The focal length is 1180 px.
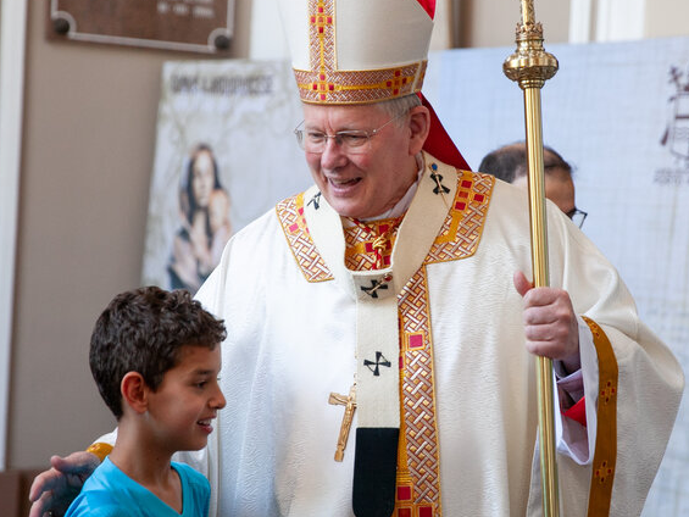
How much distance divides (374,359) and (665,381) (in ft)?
1.95

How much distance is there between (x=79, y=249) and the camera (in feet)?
16.3

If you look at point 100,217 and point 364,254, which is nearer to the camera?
point 364,254

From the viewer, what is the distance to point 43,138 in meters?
4.89

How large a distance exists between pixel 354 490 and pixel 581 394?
1.63 ft

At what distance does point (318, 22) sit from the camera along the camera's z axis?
2.47 m

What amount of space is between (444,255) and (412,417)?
36 centimetres

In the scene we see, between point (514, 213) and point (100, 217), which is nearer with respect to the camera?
point (514, 213)

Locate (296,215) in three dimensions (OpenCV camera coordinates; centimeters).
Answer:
(-10, -9, 260)

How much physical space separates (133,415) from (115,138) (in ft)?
10.1

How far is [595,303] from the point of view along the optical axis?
2421 millimetres

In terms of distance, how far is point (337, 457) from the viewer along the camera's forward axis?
2357mm

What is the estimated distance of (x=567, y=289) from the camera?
8.03ft

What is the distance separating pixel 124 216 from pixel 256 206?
0.62 m

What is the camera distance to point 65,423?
493 cm

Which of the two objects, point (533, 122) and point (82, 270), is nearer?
point (533, 122)

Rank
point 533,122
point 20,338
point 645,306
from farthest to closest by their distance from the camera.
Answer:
point 20,338, point 645,306, point 533,122

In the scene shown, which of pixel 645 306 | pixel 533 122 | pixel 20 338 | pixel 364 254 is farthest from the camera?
pixel 20 338

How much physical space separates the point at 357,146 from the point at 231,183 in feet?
8.23

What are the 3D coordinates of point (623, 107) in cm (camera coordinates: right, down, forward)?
(84, -45, 352)

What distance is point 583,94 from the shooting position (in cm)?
361

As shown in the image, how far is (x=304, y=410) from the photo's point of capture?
2419mm

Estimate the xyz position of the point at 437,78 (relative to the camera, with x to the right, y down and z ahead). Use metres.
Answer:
(0.32, -0.63, 4.09)
